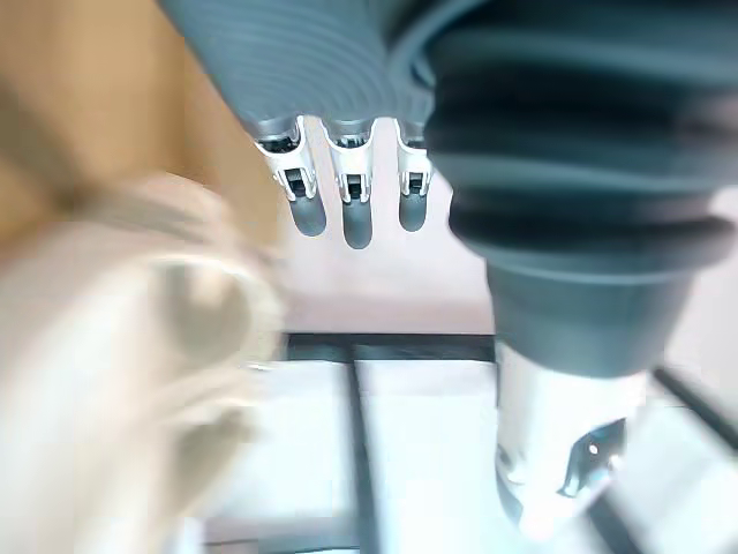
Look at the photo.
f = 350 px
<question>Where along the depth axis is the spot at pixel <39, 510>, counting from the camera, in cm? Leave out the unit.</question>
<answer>9.5</answer>
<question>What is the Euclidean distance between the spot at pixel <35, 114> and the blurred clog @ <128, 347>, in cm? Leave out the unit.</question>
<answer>8.6</answer>
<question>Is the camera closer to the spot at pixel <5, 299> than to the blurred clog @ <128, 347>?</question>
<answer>yes</answer>
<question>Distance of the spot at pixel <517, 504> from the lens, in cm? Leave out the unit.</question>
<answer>8.6</answer>
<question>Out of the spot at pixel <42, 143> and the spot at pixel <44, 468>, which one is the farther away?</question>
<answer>spot at pixel <42, 143></answer>
